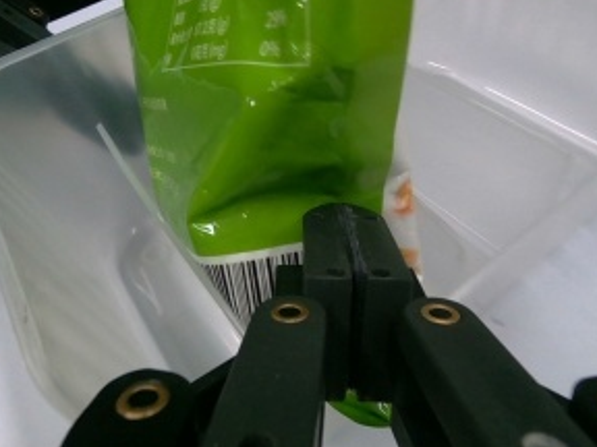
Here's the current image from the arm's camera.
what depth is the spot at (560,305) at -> 17 centimeters
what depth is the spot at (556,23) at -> 20 centimeters
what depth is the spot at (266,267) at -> 10 centimeters
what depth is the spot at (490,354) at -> 6 centimeters
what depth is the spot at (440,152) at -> 22 centimeters
